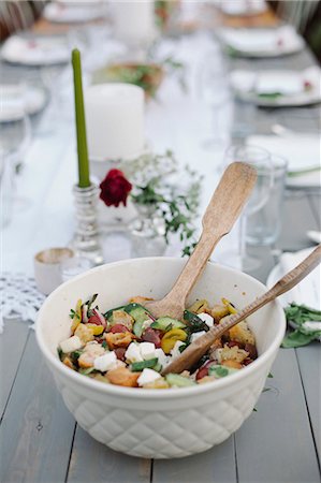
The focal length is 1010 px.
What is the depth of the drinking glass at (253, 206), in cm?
142.4
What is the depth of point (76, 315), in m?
1.075
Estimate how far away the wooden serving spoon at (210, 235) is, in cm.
115.1
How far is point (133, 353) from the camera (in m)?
1.011
